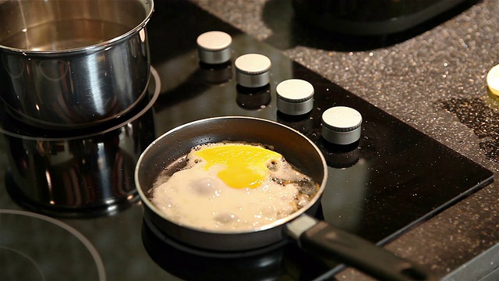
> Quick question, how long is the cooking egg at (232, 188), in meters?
That's around 0.155 m.
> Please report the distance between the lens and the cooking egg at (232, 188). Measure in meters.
Close to 0.897 m.
